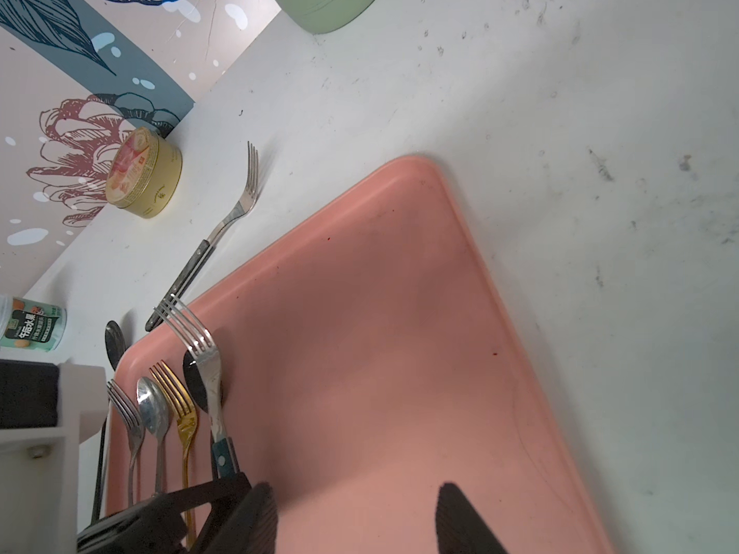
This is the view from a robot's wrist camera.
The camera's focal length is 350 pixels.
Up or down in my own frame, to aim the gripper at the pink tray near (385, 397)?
Move down.
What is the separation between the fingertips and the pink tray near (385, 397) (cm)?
My estimate: 12.0 cm.
